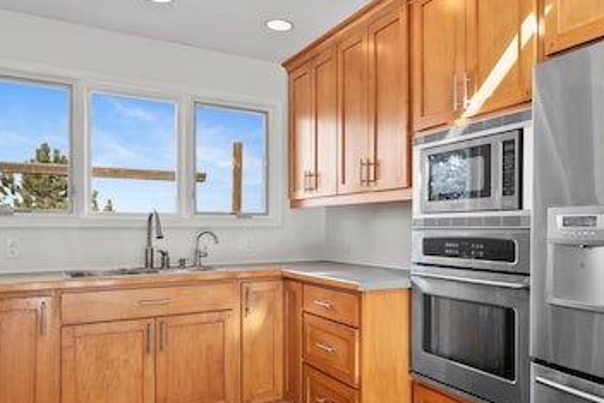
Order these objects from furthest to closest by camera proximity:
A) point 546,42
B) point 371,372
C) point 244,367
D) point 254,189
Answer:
1. point 254,189
2. point 244,367
3. point 371,372
4. point 546,42

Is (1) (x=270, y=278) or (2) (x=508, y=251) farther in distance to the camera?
(1) (x=270, y=278)

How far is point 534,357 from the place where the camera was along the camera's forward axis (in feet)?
5.70

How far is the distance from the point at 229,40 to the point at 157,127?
770mm

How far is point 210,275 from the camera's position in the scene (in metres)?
3.15

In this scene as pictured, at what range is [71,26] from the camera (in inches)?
138

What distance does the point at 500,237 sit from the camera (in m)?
1.99

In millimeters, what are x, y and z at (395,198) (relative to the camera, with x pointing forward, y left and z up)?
(2764, -504, 17)

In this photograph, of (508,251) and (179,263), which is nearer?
(508,251)

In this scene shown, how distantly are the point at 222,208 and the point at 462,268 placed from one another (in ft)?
7.08

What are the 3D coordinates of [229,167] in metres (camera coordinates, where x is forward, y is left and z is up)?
(4.02, 0.51, 0.25)

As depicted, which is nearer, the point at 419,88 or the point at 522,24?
the point at 522,24

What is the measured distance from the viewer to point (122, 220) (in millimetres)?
3598

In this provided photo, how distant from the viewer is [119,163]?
368 cm

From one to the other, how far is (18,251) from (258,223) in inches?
58.1

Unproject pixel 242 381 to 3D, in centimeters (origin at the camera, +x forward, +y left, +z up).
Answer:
(323, 34, -109)

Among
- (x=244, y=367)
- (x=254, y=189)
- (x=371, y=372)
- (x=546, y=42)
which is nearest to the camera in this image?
(x=546, y=42)

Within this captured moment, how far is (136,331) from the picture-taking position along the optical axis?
301cm

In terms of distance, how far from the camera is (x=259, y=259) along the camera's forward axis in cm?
399

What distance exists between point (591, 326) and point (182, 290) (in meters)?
2.23

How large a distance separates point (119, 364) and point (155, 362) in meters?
0.18

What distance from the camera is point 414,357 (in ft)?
8.32

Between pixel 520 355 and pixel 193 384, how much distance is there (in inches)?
77.1
